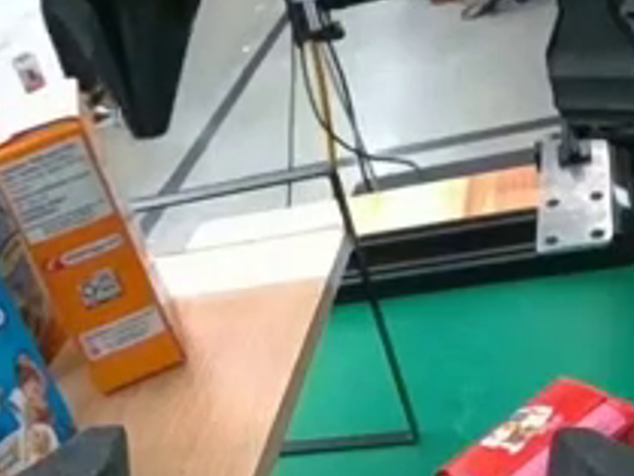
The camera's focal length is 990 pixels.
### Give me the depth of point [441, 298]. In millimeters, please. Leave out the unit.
699

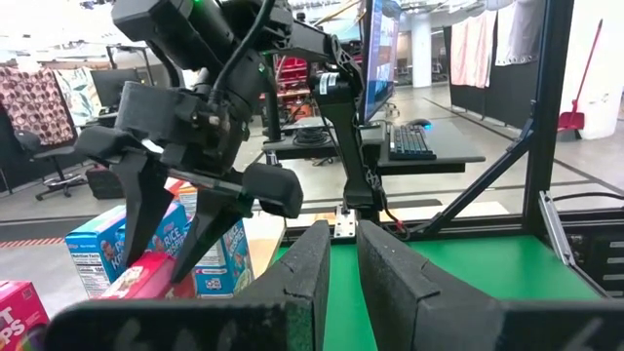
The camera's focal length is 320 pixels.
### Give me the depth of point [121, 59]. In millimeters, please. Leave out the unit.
4568

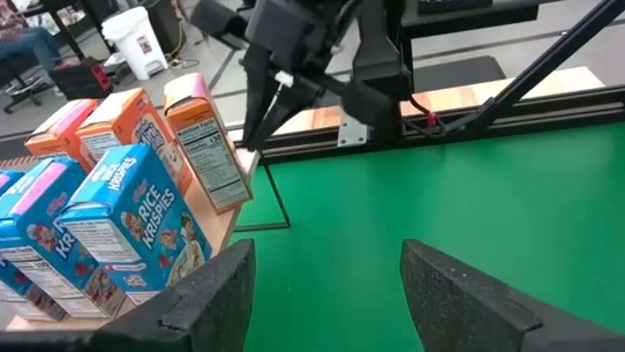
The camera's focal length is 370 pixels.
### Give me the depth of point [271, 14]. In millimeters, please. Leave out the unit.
261

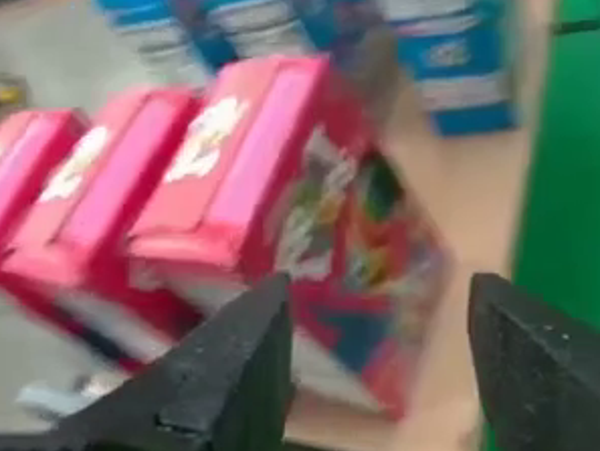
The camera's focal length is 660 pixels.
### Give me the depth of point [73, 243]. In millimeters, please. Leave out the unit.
192

